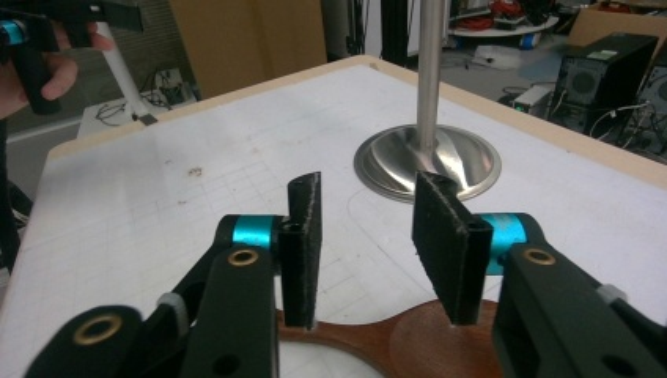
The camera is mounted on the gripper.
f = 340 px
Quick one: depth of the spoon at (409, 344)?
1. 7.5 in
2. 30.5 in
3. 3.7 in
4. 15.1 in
1.
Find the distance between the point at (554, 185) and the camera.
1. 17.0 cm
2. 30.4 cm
2.
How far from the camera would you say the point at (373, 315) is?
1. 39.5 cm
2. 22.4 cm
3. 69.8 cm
2.
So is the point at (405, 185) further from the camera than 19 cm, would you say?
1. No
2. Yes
2.
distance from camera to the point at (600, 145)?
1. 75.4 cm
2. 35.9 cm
2.
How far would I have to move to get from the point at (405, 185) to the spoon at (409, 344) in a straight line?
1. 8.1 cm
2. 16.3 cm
2.
